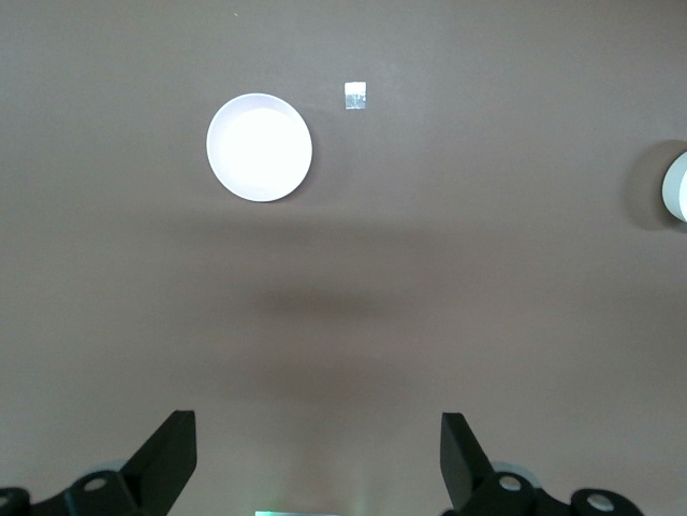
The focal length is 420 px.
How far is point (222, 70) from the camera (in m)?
0.490
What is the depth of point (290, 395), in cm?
61.5
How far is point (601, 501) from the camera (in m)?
0.095
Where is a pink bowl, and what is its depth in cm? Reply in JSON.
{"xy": [259, 146], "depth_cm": 51.4}
